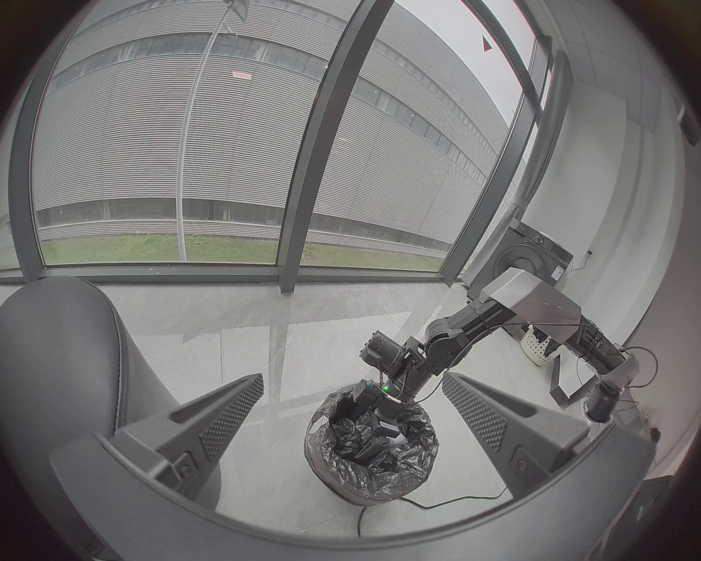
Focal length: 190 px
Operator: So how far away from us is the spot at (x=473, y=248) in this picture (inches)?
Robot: Close to 55.9 inches.
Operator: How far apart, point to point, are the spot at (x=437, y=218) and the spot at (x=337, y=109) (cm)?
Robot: Roughly 101.2 centimetres.
